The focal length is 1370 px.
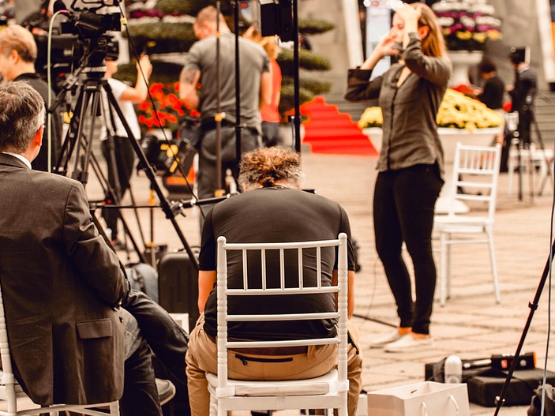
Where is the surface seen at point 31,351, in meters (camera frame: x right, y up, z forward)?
(-0.73, -0.42, 4.05)

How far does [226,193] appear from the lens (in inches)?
330

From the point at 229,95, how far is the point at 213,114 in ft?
0.61

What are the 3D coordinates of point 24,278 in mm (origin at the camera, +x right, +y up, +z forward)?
(-745, -206, 4031)

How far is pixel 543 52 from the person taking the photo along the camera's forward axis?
2741 cm

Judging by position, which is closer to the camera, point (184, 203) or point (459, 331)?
point (184, 203)

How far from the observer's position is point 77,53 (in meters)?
7.05

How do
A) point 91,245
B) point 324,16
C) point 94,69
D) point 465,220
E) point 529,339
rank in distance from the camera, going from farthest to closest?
1. point 324,16
2. point 465,220
3. point 529,339
4. point 94,69
5. point 91,245

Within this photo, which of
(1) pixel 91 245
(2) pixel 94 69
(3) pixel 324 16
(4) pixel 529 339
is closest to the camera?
(1) pixel 91 245

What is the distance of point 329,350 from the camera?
163 inches

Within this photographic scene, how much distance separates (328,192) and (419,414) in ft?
36.7

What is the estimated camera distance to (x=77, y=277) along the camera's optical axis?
4107mm

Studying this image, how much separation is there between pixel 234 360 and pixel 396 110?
116 inches

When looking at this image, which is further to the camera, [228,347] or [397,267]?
[397,267]

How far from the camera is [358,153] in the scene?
22.0 metres

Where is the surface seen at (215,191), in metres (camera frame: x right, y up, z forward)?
(-0.41, 0.11, 9.00)

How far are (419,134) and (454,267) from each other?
3.56m

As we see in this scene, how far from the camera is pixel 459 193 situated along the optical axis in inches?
512

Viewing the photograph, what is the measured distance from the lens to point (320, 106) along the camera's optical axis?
23.2m

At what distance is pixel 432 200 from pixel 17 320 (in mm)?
3178

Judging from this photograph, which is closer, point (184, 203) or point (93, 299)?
point (93, 299)

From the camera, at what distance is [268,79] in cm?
931

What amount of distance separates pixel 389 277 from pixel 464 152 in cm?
428
